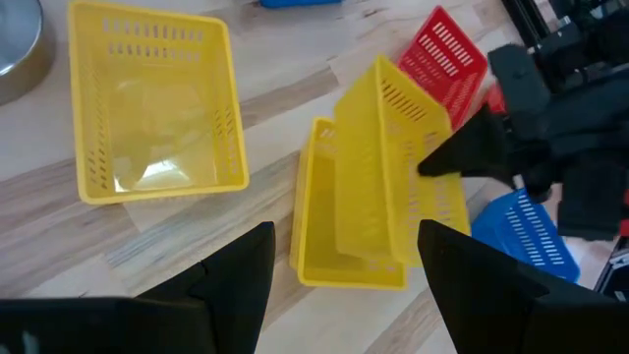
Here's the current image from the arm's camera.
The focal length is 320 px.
am i right that the point at [265, 297] is further from camera than the point at [142, 273]
Return a boolean.
Answer:
False
I'd like to know which is nearer the camera: the point at [489, 281] or the point at [151, 255].
Answer:
The point at [489, 281].
I'd like the distance from the camera to the point at [550, 157].
Answer:
228 mm.
Quick one: the point at [396, 329] nearer the lens than the point at [475, 327]? Return a boolean.
Answer:
False
If you stretched a string from the point at [142, 273] straight to the point at [489, 281], how long would it be?
Answer:
267 mm.
Can you measure the point at [550, 157] to the point at [151, 255]?
Answer:
319 mm.
From the point at [396, 329], how far is the point at [475, 327]?
Answer:
316 mm.
